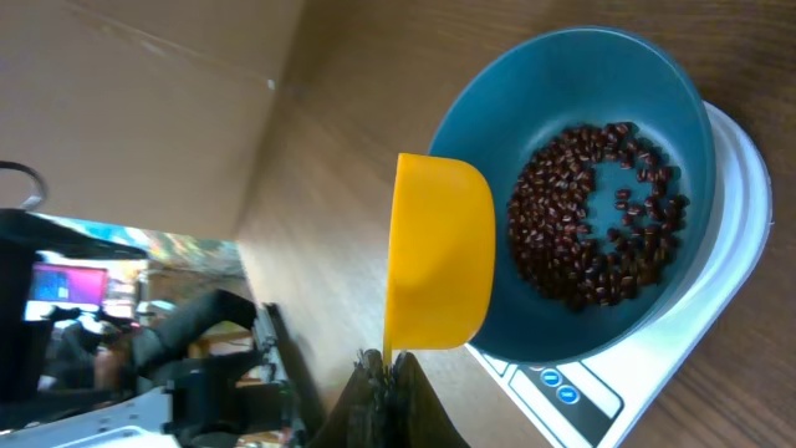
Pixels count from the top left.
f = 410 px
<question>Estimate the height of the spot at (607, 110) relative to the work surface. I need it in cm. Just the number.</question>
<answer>4.8</answer>
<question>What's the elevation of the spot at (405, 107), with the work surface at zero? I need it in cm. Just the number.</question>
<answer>0.0</answer>
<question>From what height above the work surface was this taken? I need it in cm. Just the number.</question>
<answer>27.2</answer>
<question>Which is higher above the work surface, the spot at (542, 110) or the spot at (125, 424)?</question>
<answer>spot at (125, 424)</answer>
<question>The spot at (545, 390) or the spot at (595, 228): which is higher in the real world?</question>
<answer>spot at (595, 228)</answer>
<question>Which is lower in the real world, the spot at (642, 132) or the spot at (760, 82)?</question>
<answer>spot at (760, 82)</answer>
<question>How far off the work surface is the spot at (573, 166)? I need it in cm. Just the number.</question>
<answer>4.5</answer>
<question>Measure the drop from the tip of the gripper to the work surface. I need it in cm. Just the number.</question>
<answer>21.1</answer>
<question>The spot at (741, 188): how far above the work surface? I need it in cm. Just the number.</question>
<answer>3.7</answer>
